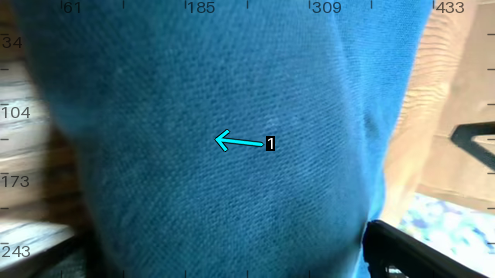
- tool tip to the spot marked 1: 1.8 in
